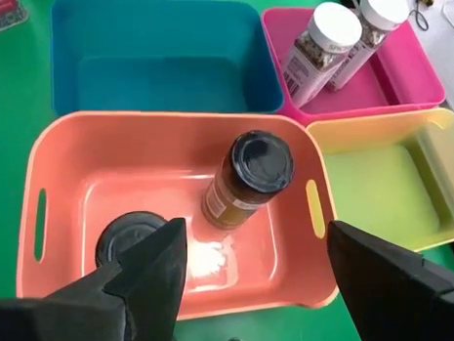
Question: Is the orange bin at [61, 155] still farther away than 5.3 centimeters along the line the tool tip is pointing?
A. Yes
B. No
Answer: A. Yes

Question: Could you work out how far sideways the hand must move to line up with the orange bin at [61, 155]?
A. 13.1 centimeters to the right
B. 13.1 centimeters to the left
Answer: B. 13.1 centimeters to the left

